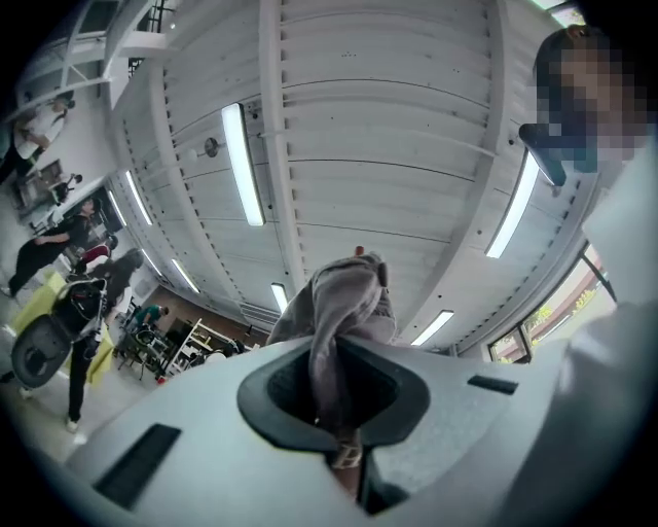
camera range to the spot at pixel (419,244): 1.64 m
the spot at pixel (355,189) depth value: 1.44 m
distance camera to the spot at pixel (219,167): 1.53 m
the spot at pixel (455,218) distance to camera: 1.34 m
